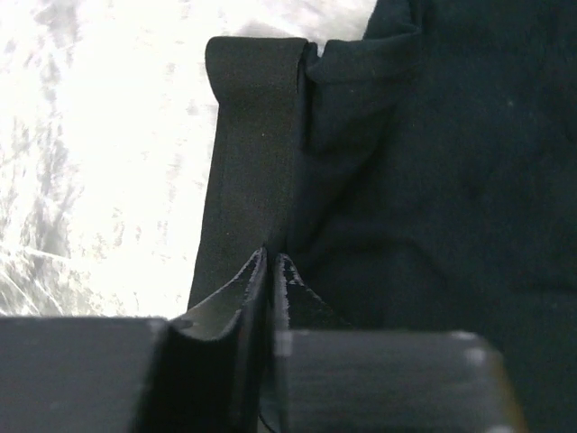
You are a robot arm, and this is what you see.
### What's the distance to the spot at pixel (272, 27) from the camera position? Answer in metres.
0.140 meters.

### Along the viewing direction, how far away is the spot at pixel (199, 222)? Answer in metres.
0.164 meters.

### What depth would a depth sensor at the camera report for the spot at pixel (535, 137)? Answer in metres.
0.118 meters.

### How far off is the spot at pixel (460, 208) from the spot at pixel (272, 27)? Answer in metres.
0.101 meters.

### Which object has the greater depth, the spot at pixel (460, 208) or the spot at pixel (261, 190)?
The spot at pixel (261, 190).

